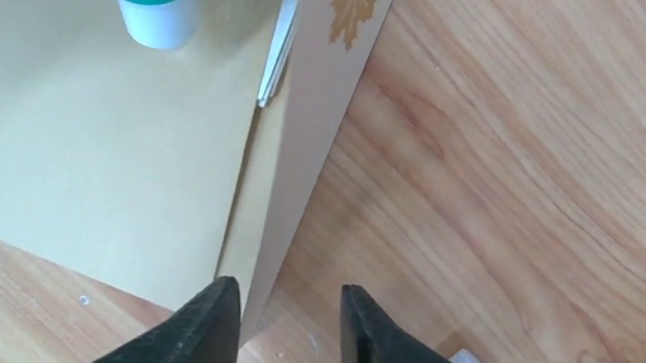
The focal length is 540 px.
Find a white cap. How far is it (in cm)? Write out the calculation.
Position in the image: (159, 24)
Edge pixels: (125, 25), (199, 13)
Apparent size = sqrt((199 - 125)**2 + (25 - 13)**2) = 75 px
Physical size ~ 1.7 cm
Depth = focal length * physical size / apparent size = 540 * 1.7 / 75 = 12.2 cm
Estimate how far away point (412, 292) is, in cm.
17.1
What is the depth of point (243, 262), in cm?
17.0
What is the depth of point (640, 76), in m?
0.15
